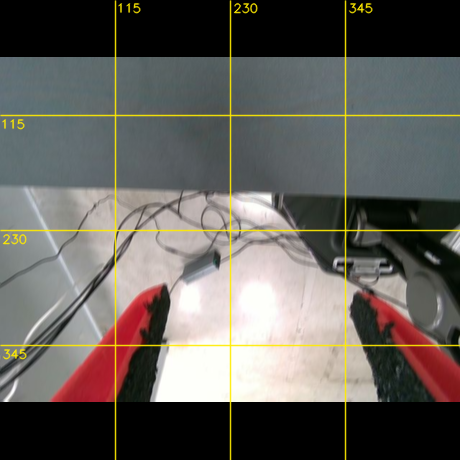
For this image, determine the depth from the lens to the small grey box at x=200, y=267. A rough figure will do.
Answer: 1.4 m
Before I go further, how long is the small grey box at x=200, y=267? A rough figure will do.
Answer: 0.2 m
